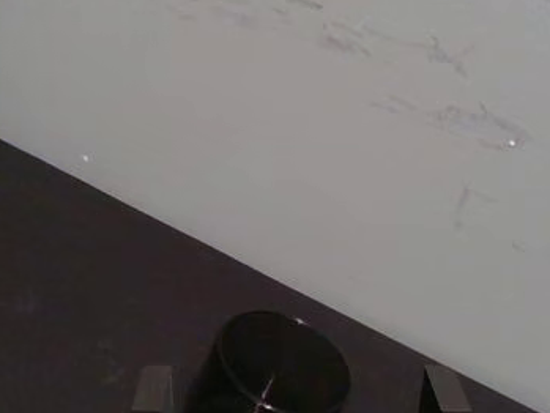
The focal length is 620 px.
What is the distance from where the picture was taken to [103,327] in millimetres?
353

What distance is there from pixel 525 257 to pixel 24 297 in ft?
1.037

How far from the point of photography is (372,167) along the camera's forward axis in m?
0.422

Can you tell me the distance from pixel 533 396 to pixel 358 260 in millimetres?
161

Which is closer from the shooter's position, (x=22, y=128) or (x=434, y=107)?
(x=434, y=107)

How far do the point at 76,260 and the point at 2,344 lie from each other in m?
0.088

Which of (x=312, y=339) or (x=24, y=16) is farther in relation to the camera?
(x=24, y=16)

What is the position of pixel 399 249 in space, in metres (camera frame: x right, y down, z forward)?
(0.087, 0.030, 0.437)

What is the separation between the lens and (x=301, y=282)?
1.537 ft

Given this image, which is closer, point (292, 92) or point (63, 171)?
point (292, 92)

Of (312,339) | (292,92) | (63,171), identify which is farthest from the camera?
(63,171)

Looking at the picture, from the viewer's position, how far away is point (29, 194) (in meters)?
0.440

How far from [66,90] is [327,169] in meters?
0.206

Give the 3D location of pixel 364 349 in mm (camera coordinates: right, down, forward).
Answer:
(62, 98, 430)

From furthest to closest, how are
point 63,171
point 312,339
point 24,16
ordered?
1. point 63,171
2. point 24,16
3. point 312,339

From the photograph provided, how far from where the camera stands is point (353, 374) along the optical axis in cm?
40.2

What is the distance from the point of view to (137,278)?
1.318 ft

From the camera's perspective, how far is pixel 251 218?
461 mm

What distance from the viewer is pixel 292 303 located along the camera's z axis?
0.444 meters

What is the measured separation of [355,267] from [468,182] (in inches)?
4.01

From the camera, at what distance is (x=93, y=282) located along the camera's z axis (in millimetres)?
383

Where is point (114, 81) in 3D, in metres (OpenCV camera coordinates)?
(-0.118, -0.092, 0.454)

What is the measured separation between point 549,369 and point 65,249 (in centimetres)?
34.3
